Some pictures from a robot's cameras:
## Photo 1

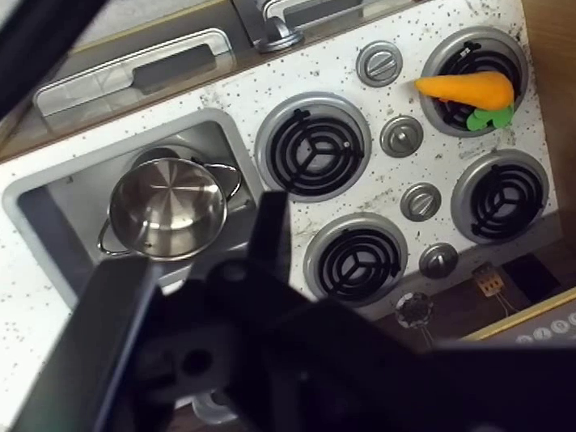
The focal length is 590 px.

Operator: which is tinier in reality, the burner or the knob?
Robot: the knob
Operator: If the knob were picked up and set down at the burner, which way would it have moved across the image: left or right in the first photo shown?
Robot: right
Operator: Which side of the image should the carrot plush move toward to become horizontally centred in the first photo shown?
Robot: left
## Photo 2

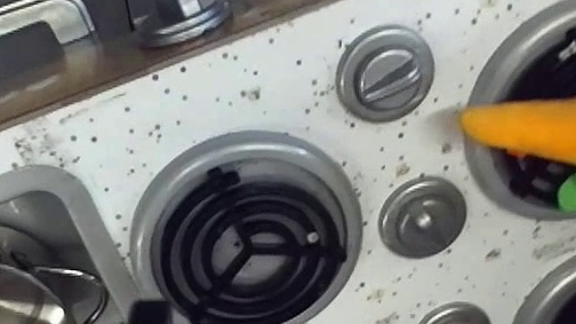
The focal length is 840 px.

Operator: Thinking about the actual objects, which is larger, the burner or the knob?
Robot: the burner
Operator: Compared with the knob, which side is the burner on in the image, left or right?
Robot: left
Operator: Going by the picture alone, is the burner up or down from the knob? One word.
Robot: down
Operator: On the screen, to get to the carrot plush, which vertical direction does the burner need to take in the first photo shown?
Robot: up
